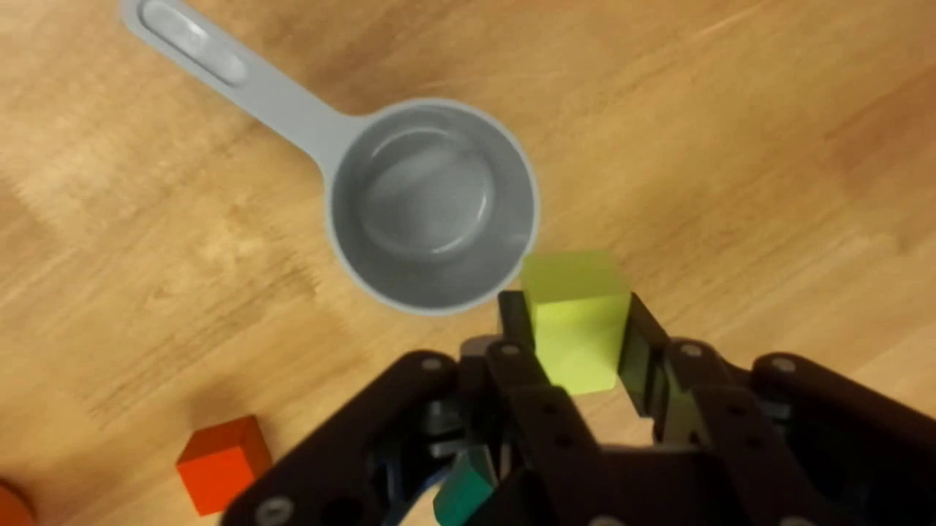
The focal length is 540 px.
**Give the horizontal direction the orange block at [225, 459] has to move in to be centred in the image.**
Right

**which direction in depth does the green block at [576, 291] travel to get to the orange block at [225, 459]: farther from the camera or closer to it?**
Farther

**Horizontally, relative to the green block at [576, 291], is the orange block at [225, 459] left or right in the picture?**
Left

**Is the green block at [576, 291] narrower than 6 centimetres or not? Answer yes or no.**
Yes

